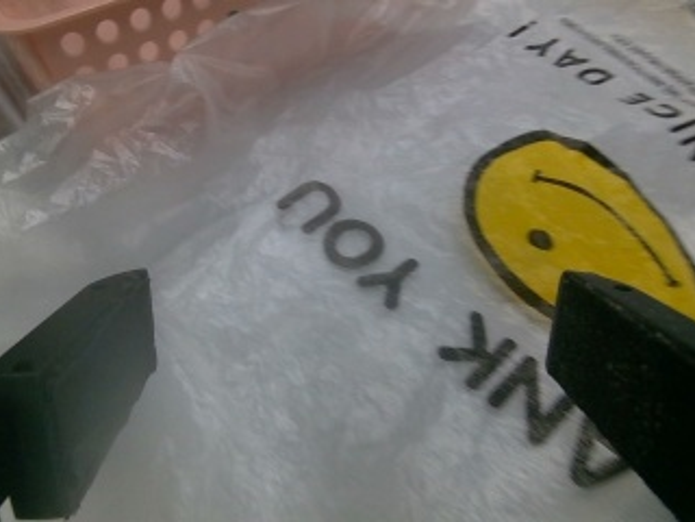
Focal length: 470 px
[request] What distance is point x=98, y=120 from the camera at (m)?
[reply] Its depth is about 0.216 m.
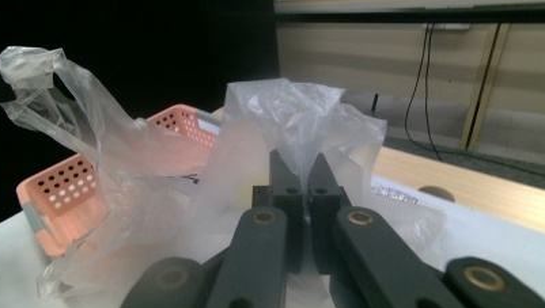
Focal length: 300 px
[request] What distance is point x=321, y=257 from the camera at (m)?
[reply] Its depth is about 0.080 m.
